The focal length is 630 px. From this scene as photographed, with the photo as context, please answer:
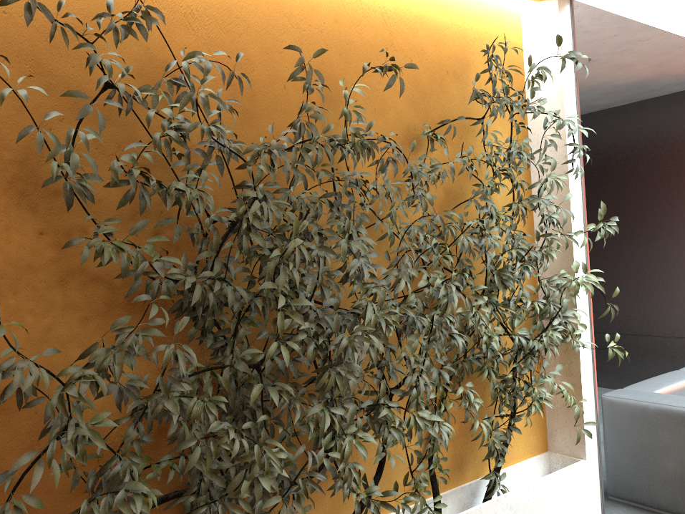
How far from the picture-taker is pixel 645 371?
6.51m

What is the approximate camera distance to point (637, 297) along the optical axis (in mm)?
6533

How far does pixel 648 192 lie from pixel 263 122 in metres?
5.06

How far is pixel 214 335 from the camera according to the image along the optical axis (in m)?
2.30

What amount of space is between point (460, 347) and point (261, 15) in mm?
1657

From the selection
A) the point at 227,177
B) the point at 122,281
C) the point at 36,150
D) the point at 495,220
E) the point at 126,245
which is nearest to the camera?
the point at 126,245

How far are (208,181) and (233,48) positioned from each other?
564mm

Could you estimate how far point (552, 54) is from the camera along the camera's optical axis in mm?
3558

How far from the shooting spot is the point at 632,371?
663cm

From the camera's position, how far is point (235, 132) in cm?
257

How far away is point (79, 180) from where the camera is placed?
2.07m

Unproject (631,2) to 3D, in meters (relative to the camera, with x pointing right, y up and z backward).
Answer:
(1.83, 1.61, -3.99)

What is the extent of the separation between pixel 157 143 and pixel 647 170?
18.6 ft

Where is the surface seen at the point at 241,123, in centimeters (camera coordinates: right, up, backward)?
(-41, 54, -259)

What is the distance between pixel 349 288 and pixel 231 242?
825mm

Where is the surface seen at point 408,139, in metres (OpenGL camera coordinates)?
(0.33, 0.58, -3.14)

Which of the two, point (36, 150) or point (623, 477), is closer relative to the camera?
point (36, 150)

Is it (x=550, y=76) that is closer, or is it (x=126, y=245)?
(x=126, y=245)

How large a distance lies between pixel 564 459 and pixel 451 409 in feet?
2.88

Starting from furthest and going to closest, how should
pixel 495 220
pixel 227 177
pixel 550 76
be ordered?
pixel 550 76 → pixel 495 220 → pixel 227 177

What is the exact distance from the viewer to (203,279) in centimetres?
212

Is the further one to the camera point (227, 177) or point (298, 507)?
point (227, 177)

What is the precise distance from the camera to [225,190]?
2535 millimetres
